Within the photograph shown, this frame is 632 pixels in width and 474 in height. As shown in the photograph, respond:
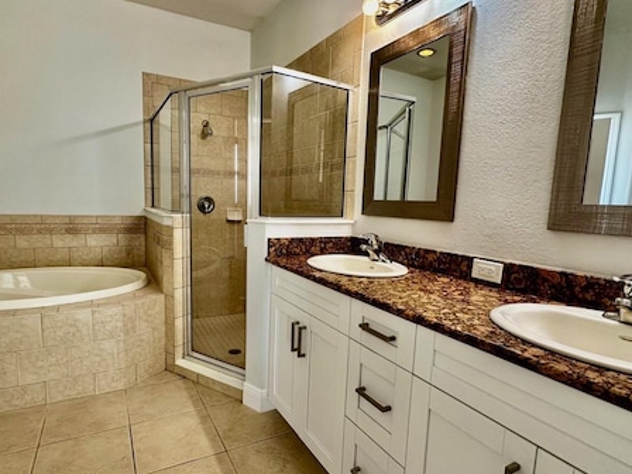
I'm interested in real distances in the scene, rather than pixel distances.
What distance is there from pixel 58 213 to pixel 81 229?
192mm

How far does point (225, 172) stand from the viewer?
8.54ft

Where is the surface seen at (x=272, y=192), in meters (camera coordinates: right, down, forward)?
(-0.26, -0.25, 2.02)

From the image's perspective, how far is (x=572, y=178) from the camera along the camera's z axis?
3.64ft

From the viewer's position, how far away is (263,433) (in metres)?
1.68

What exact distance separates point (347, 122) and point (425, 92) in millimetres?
523

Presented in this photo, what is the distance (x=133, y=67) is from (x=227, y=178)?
1.25 m

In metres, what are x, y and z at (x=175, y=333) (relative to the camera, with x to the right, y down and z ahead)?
(-0.92, 0.63, 2.19)

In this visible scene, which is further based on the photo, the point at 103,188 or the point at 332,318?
the point at 103,188

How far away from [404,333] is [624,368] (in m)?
0.45

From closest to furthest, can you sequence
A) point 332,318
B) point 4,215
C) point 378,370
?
1. point 378,370
2. point 332,318
3. point 4,215

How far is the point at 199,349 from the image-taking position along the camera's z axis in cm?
228

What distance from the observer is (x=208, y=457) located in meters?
1.49

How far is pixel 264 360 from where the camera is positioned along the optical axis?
182 cm

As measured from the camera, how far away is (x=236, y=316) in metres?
2.50

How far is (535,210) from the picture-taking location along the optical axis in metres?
1.21

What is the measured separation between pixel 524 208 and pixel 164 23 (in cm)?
304

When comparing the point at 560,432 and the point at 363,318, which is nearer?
the point at 560,432

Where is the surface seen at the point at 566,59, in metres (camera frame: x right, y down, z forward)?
(0.74, -0.53, 1.13)

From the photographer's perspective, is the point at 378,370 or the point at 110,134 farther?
the point at 110,134

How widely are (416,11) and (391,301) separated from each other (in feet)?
4.42

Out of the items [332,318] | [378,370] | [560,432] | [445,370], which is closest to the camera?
[560,432]

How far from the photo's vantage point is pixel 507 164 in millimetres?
1287
